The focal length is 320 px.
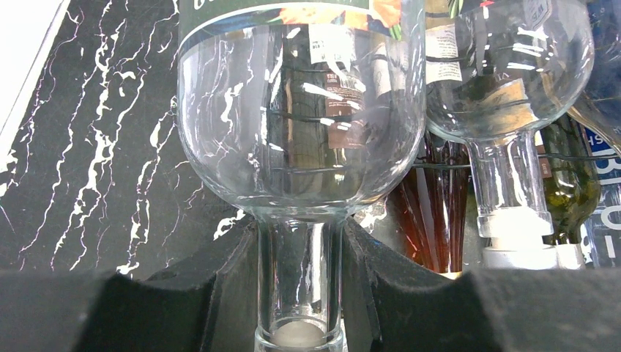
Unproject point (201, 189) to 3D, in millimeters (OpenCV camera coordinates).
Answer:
(-106, 11, 326)

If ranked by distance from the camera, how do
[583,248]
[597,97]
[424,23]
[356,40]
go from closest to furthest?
[356,40] < [424,23] < [597,97] < [583,248]

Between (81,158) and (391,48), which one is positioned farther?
(81,158)

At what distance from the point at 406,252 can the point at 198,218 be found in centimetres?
21.2

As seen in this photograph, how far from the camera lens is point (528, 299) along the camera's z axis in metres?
0.032

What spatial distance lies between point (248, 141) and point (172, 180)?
26.3cm

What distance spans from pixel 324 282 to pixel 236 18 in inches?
3.63

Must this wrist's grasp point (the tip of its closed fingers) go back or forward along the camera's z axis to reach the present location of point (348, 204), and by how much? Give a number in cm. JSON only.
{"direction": "back", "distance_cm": 4.3}

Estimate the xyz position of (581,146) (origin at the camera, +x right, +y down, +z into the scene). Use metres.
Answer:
(0.225, -0.027, 0.254)

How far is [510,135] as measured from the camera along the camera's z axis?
0.164 meters

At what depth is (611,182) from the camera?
267mm

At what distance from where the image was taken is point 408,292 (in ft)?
0.145

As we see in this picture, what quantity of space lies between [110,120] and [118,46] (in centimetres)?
8.7

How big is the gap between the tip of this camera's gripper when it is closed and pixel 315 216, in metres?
0.042

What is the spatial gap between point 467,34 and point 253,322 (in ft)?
0.532

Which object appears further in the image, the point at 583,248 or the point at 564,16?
the point at 583,248

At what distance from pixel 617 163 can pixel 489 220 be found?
0.197 metres

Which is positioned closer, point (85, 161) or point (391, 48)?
point (391, 48)

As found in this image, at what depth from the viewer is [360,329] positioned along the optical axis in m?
0.079

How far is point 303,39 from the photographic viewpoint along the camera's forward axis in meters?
0.090

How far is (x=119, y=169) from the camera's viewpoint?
1.085ft

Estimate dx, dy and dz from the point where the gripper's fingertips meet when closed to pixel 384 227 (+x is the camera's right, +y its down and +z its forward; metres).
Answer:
(0.083, 0.031, 0.170)

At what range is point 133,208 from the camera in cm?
32.4

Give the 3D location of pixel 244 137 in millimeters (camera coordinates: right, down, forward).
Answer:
(-18, -12, 95)

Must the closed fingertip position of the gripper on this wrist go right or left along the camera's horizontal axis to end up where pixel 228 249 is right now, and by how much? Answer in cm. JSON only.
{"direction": "left", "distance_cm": 2.0}

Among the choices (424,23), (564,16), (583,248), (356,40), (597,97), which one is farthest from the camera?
(583,248)

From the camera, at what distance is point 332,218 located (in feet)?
0.368
